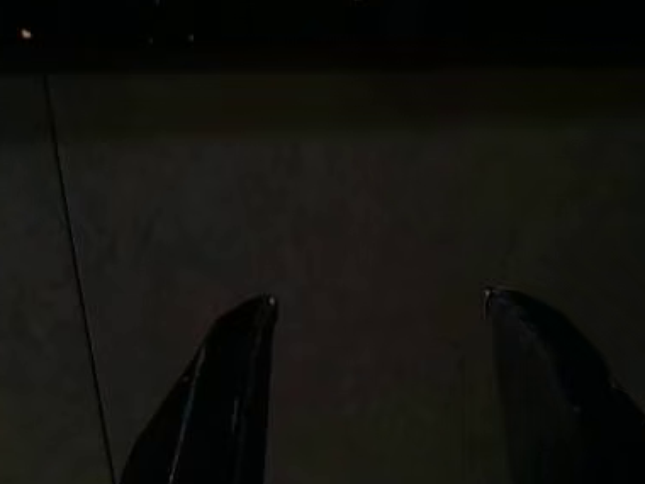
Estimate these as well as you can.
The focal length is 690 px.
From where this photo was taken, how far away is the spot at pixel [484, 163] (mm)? Close to 427 millimeters.
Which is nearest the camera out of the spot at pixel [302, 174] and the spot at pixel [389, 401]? Going with the spot at pixel [302, 174].
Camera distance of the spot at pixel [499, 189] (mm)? Depth: 445 millimeters.
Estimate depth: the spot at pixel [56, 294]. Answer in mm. The spot at pixel [56, 294] sits about 408 millimeters away.
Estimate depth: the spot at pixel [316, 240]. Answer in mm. 432 millimeters or so.
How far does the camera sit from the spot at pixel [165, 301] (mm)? About 433 millimeters from the camera.
